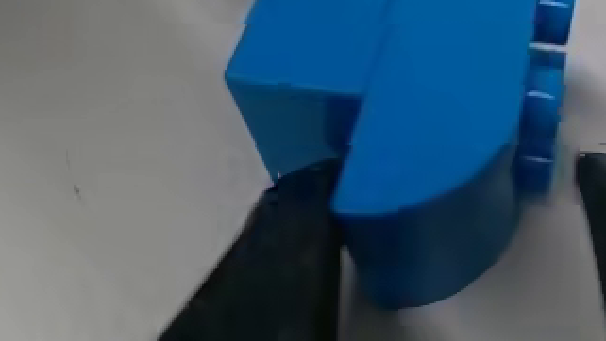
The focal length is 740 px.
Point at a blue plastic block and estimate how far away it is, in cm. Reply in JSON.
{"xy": [387, 57], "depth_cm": 9.2}
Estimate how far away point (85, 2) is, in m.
0.15
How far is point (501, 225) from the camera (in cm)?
10.0
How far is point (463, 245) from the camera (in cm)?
9.5
